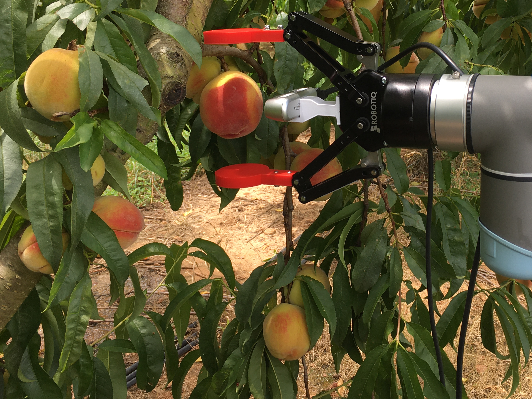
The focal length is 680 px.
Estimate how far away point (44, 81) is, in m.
0.65
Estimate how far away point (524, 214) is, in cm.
66.9
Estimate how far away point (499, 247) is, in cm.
68.6
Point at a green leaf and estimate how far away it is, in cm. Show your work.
Position in the image: (46, 207)
Edge pixels: (42, 159), (53, 269)
Size in pixels = sqrt((53 - 42)^2 + (269 - 159)^2) = 111 px
True size: about 10.9 cm
Distance = focal length * true size / size in pixels = 680 * 10.9 / 111 = 66.8 cm
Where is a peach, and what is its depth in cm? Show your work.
Position in the image: (53, 84)
Edge pixels: (53, 120), (54, 49)
Size in pixels = sqrt((54 - 53)^2 + (120 - 49)^2) = 71 px
True size: about 7.0 cm
Distance = focal length * true size / size in pixels = 680 * 7.0 / 71 = 67.0 cm
